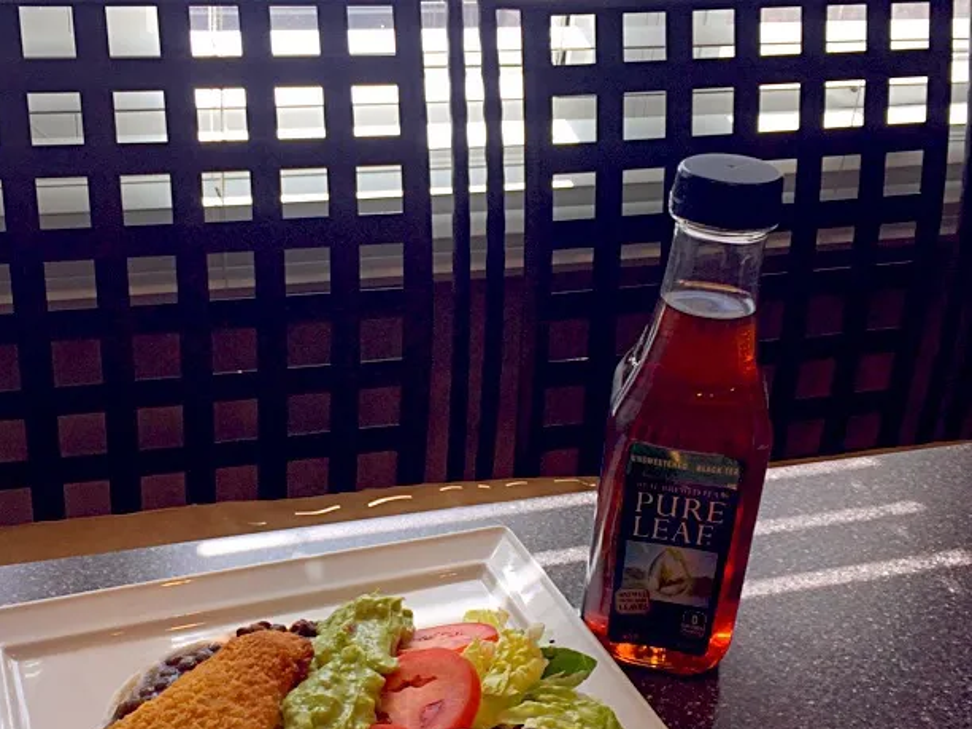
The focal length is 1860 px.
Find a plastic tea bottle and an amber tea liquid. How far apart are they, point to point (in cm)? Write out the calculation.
Plastic tea bottle: at (688, 431), depth ≈ 74.4 cm
Amber tea liquid: at (694, 420), depth ≈ 74.2 cm
Difference across the image ≈ 0.5 cm
Depth difference = 74.4 − 74.2 = 0.2 cm
Distance = √(difference across the image² + depth difference²) = √(0.5² + 0.2²) = 0.5 cm
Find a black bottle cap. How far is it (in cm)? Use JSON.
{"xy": [728, 192], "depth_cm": 68.6}
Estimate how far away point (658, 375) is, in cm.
75.0
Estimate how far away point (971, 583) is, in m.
0.881
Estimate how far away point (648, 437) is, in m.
0.754
